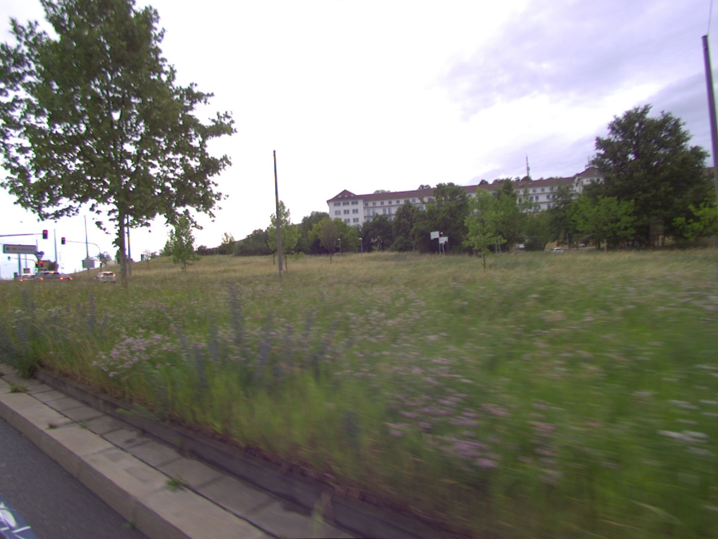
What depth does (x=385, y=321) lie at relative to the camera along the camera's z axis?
17.7ft

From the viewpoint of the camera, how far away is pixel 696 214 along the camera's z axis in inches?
1466

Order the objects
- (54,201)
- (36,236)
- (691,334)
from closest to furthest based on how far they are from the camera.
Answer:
(691,334) → (54,201) → (36,236)

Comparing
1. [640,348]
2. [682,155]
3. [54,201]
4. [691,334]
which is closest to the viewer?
[640,348]

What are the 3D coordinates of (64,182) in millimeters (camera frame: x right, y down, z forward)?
(-7657, -2195, 11295)

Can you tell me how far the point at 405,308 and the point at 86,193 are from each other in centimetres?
1067

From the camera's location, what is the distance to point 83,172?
12412 millimetres

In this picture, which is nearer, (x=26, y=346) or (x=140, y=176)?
(x=26, y=346)

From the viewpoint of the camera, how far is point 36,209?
13.1m

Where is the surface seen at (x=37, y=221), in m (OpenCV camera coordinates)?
(-9.09, -1.31, 12.29)

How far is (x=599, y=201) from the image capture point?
49110mm

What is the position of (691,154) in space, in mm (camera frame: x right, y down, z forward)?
(32751, -11031, 45614)

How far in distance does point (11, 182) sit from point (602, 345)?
53.4 ft

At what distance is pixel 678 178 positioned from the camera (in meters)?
44.9

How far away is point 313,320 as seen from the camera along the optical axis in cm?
646

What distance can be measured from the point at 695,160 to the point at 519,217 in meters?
16.7

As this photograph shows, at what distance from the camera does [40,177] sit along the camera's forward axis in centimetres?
1170

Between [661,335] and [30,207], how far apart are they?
13145mm

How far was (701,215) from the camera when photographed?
38610 millimetres

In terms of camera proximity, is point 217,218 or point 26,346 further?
point 217,218

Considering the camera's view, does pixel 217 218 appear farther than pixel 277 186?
No

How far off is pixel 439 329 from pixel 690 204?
47.9m

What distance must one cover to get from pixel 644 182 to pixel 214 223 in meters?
44.5
